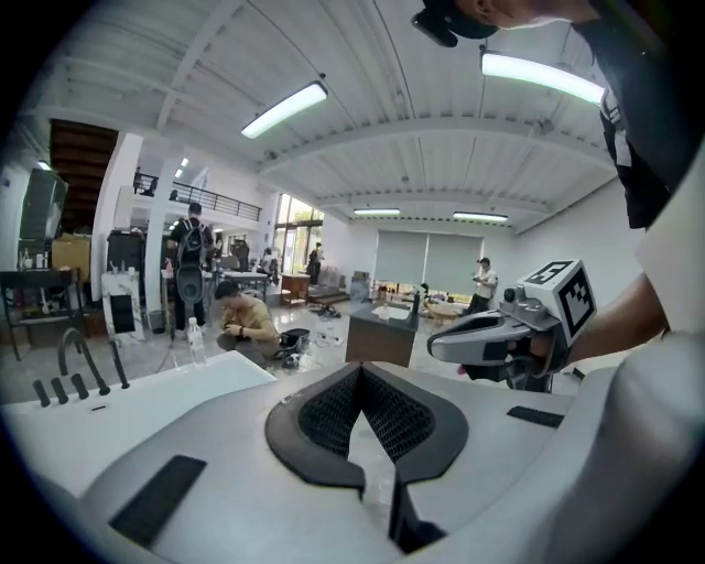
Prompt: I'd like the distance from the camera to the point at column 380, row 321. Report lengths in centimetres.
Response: It's roughly 114.1 centimetres from the lens.

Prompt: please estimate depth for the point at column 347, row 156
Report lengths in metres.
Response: Maybe 2.382 metres.

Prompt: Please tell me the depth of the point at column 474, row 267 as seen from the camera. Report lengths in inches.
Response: The camera is 182.0 inches from the point at column 474, row 267.

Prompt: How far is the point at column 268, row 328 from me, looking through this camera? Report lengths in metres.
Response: The point at column 268, row 328 sits about 1.299 metres away.

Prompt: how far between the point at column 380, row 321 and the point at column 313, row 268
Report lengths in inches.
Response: Just about 172.8 inches.

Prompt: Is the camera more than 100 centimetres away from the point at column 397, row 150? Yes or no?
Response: yes

